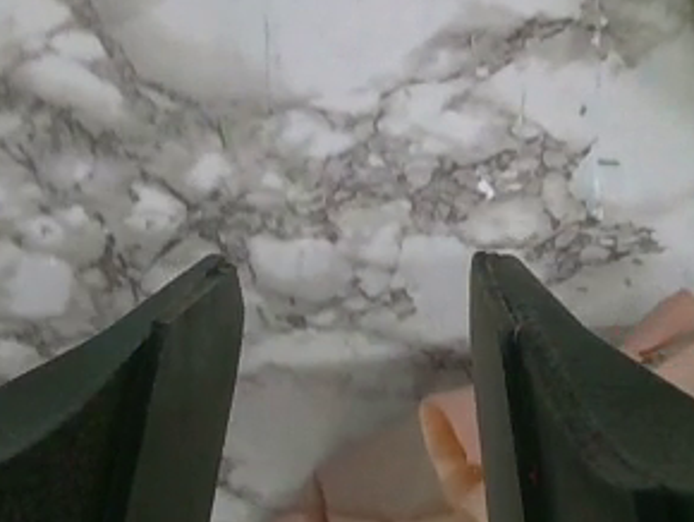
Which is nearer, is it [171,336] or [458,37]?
[171,336]

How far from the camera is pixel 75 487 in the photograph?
0.08 meters

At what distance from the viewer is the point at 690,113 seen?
413mm

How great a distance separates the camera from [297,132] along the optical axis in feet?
1.14

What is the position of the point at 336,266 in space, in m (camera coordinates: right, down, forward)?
(-0.004, 0.002, 0.352)

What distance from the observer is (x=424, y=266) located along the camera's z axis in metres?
0.37

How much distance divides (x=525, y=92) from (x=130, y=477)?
0.32 metres

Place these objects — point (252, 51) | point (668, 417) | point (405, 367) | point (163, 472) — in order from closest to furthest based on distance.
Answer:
point (668, 417), point (163, 472), point (252, 51), point (405, 367)

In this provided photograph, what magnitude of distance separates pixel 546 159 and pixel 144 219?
165 millimetres

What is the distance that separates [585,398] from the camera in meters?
0.09

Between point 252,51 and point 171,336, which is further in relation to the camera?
point 252,51

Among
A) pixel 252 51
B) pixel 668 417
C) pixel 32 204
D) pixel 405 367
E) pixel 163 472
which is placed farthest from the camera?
pixel 405 367

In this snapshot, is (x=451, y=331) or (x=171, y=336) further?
(x=451, y=331)

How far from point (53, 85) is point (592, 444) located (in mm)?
278

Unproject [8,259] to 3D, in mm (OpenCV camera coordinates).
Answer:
(-110, -1, 312)

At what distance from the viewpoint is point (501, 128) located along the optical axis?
377mm

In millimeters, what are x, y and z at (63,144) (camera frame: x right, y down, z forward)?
(-95, -39, 317)

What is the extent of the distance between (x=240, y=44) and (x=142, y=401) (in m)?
0.26

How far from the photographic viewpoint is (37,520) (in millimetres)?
70

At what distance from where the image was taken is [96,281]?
322 mm

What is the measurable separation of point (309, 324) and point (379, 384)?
0.117 ft

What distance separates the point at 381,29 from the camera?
0.36 m

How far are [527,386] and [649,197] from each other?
33.4 centimetres
